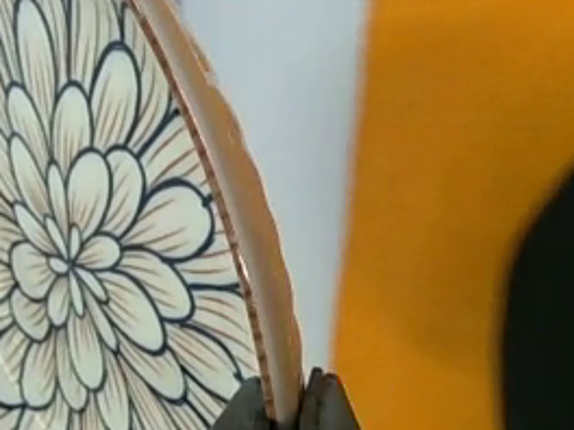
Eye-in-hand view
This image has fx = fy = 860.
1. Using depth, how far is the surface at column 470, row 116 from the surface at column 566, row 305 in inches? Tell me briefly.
Around 3.4 in.
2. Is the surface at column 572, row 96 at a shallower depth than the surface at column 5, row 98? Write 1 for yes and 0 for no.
0
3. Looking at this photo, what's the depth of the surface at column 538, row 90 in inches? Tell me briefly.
Somewhere near 11.6 in.
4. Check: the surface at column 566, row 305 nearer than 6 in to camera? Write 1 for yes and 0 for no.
0
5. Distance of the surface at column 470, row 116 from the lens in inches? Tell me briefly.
Its depth is about 12.9 in.
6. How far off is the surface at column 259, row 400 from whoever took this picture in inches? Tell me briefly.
It's about 5.0 in away.
